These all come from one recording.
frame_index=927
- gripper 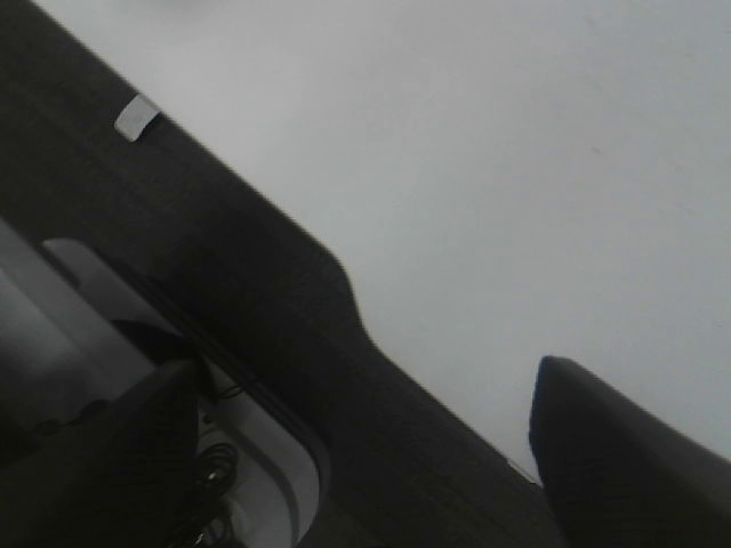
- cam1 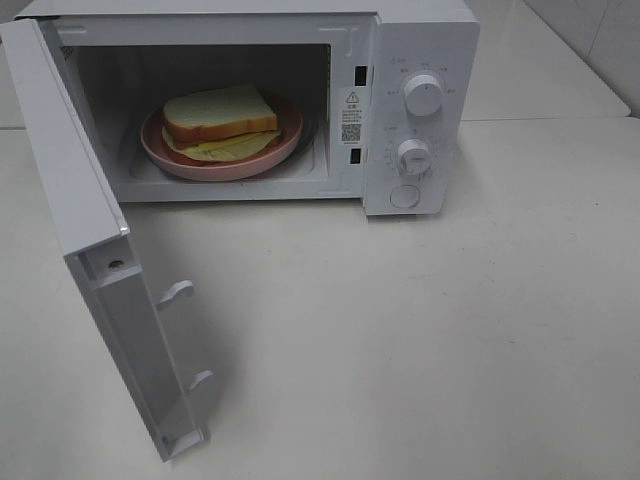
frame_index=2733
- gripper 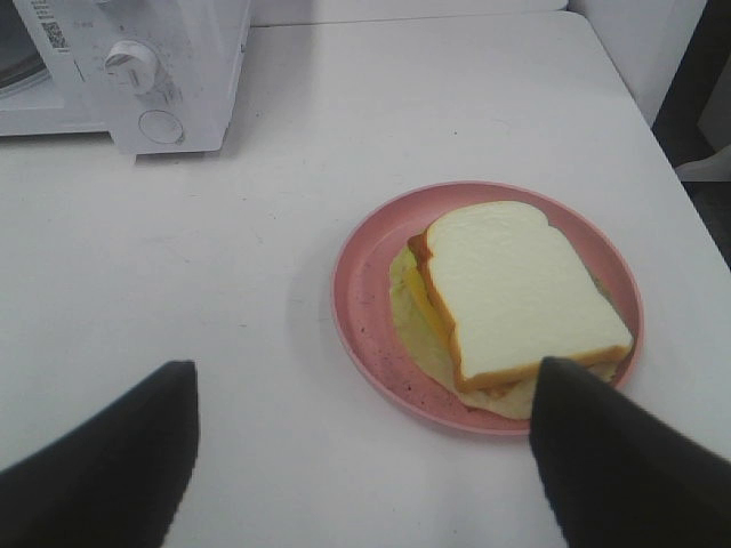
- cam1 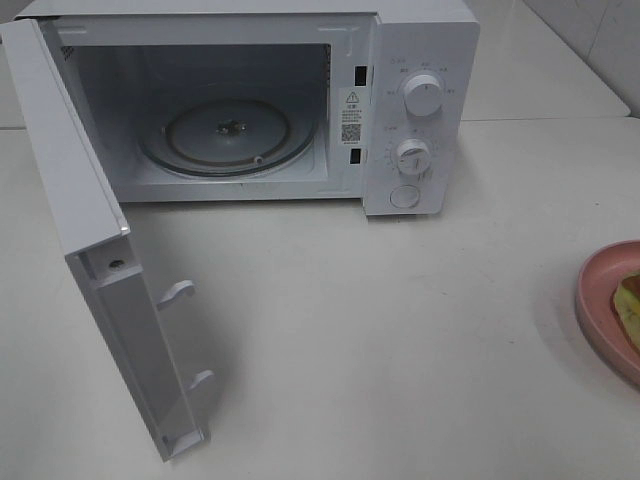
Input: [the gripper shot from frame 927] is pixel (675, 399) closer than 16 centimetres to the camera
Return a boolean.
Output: false
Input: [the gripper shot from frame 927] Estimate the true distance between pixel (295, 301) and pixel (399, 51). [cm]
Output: 76 centimetres
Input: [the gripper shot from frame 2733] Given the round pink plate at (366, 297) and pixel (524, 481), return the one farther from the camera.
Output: the round pink plate at (366, 297)
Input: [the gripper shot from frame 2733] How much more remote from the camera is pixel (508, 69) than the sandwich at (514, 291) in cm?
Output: 25 centimetres
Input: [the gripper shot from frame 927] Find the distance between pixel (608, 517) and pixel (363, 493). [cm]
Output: 105 centimetres
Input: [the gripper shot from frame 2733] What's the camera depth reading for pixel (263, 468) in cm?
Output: 35 centimetres
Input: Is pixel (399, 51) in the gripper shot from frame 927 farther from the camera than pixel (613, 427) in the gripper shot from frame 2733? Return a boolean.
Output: true
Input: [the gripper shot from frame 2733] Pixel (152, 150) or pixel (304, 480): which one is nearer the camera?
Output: pixel (304, 480)
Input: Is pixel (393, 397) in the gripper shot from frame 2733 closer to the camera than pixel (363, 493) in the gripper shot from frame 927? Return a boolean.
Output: true
